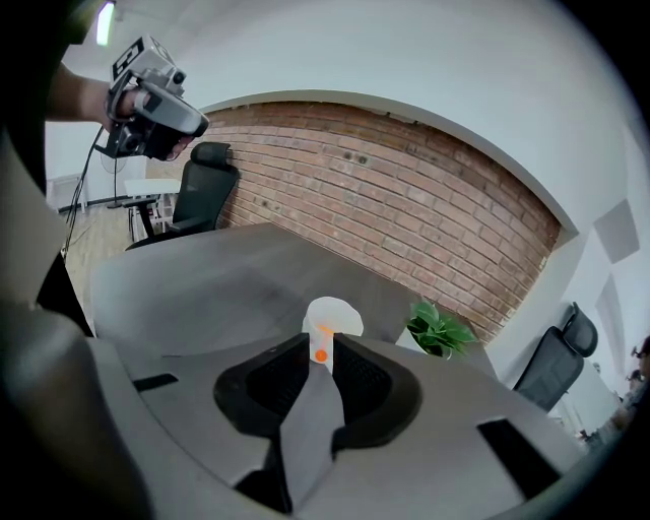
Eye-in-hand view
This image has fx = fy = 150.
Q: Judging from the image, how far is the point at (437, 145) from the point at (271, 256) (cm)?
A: Close to 78.7 centimetres.
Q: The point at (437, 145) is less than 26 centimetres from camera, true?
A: nope
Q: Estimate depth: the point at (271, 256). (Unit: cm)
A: The depth is 52.0 centimetres.
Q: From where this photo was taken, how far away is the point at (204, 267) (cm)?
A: Around 35.0 centimetres.
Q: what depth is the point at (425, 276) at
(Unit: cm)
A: 61.9 centimetres.
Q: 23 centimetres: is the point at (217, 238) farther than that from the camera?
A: yep
